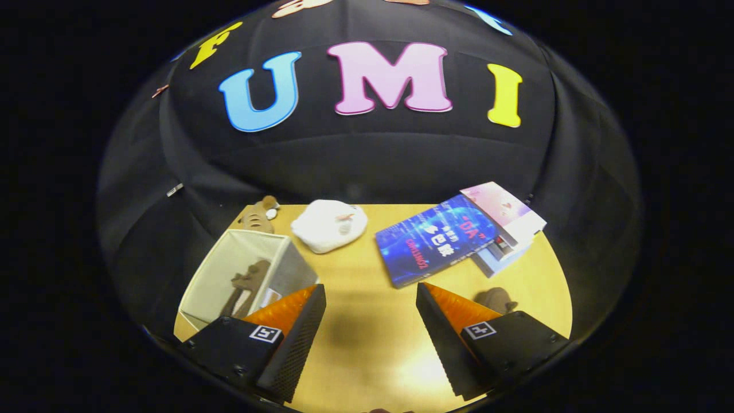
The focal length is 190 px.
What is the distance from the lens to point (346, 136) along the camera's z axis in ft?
1.826

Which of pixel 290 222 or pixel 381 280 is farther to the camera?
pixel 290 222

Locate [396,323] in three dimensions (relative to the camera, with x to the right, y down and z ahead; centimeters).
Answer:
(5.0, 25.8, 32.2)

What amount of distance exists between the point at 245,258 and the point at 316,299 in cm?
40.5

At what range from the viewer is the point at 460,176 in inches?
25.72

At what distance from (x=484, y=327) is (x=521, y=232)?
1.414 ft

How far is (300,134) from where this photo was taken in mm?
547

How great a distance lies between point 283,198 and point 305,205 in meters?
0.156

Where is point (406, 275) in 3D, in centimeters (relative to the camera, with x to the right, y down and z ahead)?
(7.3, 14.7, 37.3)

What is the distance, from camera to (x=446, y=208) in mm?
470

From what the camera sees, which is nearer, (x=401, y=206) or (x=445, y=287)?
(x=445, y=287)

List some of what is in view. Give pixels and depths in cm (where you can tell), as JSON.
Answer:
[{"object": "white plush toy", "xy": [330, 225], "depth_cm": 43.0}, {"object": "storage box", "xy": [215, 275]}, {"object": "brown plush toy", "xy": [259, 215], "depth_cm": 57.5}, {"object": "blue book", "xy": [436, 241], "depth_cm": 40.8}]

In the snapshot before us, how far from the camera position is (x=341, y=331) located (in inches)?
12.42

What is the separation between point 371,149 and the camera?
58.7 cm

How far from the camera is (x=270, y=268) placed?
260mm

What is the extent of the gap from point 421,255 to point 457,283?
12.3 centimetres

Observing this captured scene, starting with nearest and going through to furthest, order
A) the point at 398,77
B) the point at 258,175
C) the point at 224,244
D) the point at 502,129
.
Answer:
the point at 224,244 → the point at 398,77 → the point at 502,129 → the point at 258,175

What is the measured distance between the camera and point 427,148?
1.898 feet
